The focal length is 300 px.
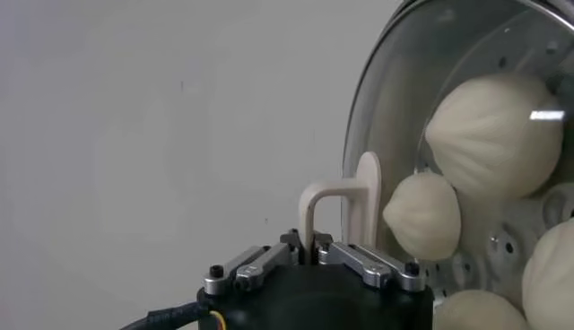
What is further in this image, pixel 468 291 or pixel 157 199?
pixel 157 199

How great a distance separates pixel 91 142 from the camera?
49.1 centimetres

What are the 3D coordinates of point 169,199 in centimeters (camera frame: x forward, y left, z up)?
(50.4, 20.6, -5.4)

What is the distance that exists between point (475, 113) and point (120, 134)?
0.507m

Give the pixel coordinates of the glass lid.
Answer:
(421, 82)

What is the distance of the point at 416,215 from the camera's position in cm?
24.6

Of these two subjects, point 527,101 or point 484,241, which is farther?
point 484,241

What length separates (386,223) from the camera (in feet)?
0.994

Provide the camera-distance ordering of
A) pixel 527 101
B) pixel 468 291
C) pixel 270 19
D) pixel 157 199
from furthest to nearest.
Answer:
pixel 157 199 > pixel 270 19 > pixel 468 291 > pixel 527 101

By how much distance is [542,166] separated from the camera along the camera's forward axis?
0.497 feet

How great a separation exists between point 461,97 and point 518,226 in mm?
89

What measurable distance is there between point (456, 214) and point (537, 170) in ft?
0.284

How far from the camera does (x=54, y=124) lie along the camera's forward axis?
48.6 cm

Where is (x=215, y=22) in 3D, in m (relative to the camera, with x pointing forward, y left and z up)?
(0.463, 0.117, 0.229)

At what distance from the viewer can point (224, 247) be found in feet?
1.700

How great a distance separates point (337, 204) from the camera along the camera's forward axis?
0.509 meters

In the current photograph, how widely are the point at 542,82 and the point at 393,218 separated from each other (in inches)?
5.72

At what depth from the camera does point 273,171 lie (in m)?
0.499
